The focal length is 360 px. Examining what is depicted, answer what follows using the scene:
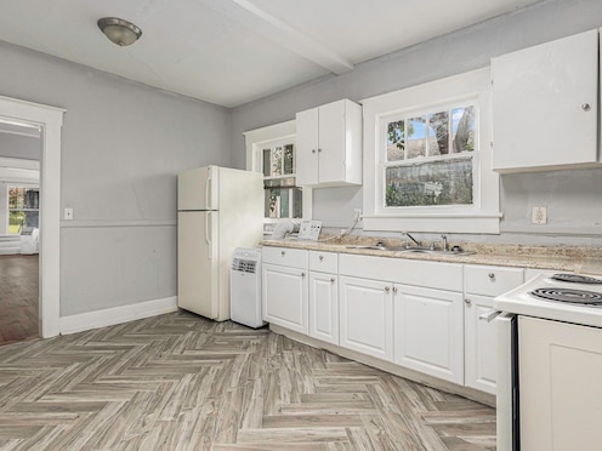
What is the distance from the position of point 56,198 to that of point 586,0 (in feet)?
14.1

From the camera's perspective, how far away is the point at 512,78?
2.28 m

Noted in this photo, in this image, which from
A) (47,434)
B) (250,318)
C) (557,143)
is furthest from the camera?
(250,318)

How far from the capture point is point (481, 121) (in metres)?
2.72

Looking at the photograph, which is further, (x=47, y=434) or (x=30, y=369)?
(x=30, y=369)

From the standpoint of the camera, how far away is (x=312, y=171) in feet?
11.2

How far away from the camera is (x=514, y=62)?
89.6 inches

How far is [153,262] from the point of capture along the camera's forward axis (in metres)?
3.94

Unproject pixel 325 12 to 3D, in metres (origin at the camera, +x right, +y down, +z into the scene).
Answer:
(0.17, -1.54, 2.59)

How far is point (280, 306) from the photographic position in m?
3.25

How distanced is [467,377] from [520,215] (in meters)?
1.17

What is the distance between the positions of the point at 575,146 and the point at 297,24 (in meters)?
2.03

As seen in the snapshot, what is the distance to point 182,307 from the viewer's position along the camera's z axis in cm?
404

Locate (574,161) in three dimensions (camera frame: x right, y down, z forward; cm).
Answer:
(155, -36, 211)

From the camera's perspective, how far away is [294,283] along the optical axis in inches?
124

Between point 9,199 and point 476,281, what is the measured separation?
34.8 ft

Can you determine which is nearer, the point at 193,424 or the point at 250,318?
the point at 193,424

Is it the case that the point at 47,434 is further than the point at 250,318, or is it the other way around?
the point at 250,318

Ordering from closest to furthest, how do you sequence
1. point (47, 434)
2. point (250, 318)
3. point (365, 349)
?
point (47, 434) → point (365, 349) → point (250, 318)

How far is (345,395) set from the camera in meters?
2.26

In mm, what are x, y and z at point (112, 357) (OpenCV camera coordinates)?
(-1507, 1049, 2750)

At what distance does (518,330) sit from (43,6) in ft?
11.1

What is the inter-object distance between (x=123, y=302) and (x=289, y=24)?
3.10 meters
